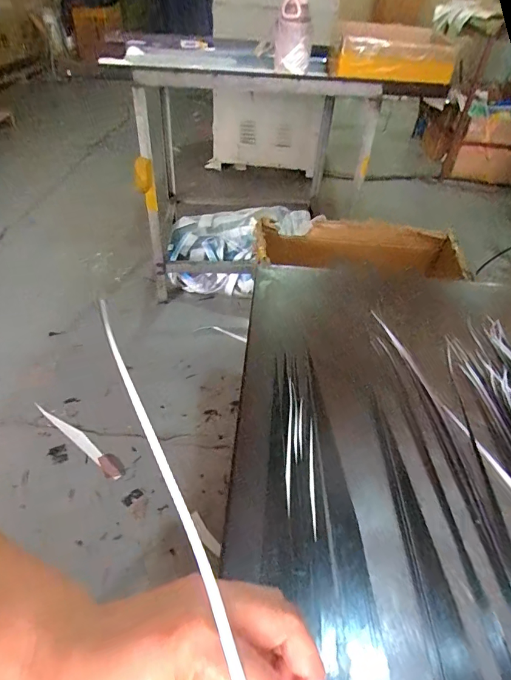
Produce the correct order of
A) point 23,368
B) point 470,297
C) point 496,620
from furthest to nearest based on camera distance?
point 23,368 → point 470,297 → point 496,620

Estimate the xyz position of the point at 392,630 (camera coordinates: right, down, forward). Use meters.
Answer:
(0.079, 0.167, 0.241)

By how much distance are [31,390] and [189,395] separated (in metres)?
0.537

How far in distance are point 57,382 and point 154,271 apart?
0.543 metres

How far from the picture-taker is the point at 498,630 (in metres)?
0.245

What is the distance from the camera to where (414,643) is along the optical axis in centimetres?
23.7

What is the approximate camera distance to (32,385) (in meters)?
1.440

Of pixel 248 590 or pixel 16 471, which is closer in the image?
pixel 248 590

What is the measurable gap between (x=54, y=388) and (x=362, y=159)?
1268mm

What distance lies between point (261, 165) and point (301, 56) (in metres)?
1.337

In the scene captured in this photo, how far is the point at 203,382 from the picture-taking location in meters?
1.444

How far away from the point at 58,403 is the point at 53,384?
0.336ft

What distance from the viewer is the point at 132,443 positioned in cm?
130.2

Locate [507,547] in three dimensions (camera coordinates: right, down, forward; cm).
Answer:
(16.9, 13.9, 28.1)

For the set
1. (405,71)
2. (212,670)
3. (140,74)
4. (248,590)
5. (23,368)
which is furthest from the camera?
(23,368)

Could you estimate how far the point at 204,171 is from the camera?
8.285 feet

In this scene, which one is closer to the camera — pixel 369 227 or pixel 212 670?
pixel 212 670

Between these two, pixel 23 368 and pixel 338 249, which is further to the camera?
pixel 23 368

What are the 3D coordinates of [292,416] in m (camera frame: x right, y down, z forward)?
(0.031, 0.064, 0.349)

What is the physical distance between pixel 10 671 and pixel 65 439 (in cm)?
116.0

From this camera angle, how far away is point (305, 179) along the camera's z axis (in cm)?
258.5

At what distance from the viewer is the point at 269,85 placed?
117.2 cm

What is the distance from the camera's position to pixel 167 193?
6.257 feet
